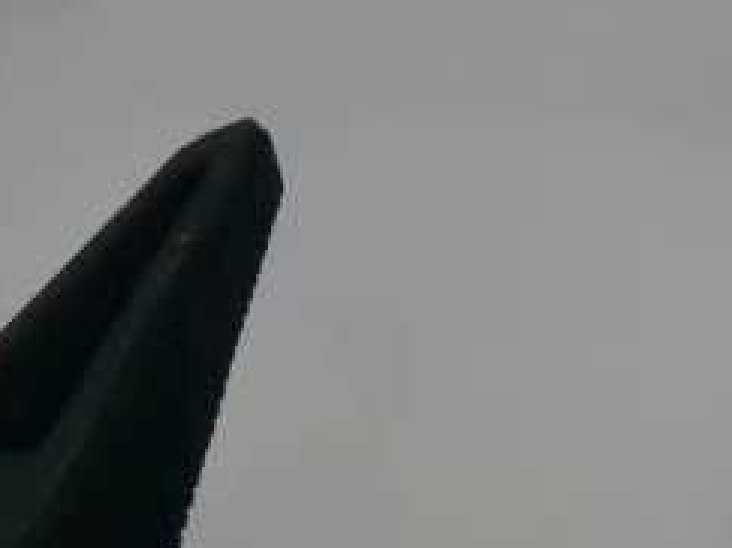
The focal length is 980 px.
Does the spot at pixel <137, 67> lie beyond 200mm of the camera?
Yes.
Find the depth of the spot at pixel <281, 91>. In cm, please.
It's roughly 35.3cm from the lens.
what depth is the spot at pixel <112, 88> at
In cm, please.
I'd estimate 35.8cm.
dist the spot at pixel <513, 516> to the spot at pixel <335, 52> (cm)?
19.6cm
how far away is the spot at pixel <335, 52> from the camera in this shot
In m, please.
I'd estimate 0.368m.
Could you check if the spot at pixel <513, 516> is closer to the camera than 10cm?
No.
